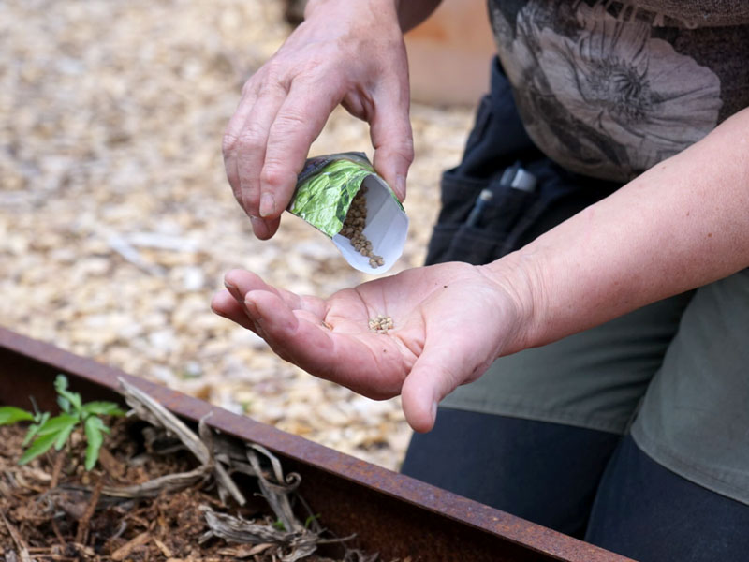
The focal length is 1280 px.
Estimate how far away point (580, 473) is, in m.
0.748
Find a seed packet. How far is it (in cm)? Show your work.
Location: (336, 203)
Opposite edges: (307, 160), (396, 259)
Size in pixels = √((396 - 307)² + (259 - 160)²) = 133 px
Actual size ≈ 7.0 cm
Depth = focal length · actual size / size in pixels = 1280 · 7.0 / 133 = 67.4 cm
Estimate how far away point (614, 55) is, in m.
0.696
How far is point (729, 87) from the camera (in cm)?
67.2
